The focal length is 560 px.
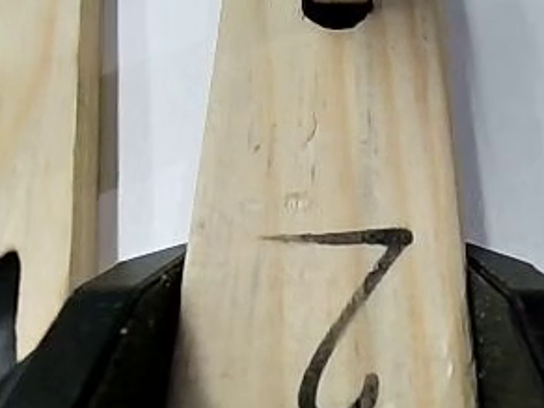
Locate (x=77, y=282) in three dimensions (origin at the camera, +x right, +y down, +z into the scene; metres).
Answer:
(-0.031, 0.013, 0.096)

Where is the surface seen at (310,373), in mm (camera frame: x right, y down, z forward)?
(5, 23, 75)

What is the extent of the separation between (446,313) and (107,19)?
0.325 feet

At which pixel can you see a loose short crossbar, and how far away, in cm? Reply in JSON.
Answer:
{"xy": [21, 79], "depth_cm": 11.2}

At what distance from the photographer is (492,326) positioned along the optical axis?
0.239 feet

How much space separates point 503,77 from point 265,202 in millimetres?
57

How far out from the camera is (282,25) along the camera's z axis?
4.02 inches

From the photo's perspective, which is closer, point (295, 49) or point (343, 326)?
point (343, 326)

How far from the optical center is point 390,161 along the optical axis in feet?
0.29

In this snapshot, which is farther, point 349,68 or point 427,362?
point 349,68

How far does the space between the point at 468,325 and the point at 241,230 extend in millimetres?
37

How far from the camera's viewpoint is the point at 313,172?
0.09 m

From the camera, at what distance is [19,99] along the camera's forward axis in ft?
0.36

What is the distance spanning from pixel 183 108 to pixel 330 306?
5.7 centimetres

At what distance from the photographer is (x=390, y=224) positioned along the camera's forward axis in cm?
8.3

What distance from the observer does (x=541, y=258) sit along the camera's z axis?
0.301ft

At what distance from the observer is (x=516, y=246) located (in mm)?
93

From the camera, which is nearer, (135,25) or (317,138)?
(317,138)
